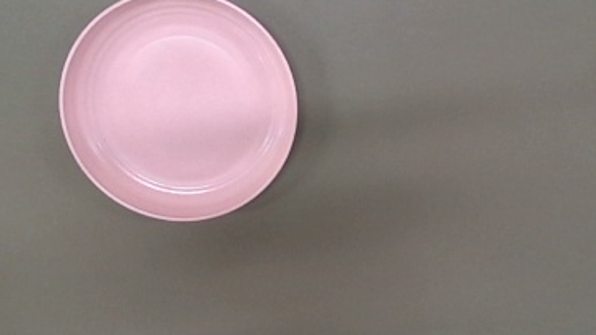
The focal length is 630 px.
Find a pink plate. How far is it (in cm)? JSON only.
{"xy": [176, 103], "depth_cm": 54.3}
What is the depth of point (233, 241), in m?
0.577
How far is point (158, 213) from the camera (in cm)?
54.6
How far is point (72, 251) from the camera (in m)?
0.576
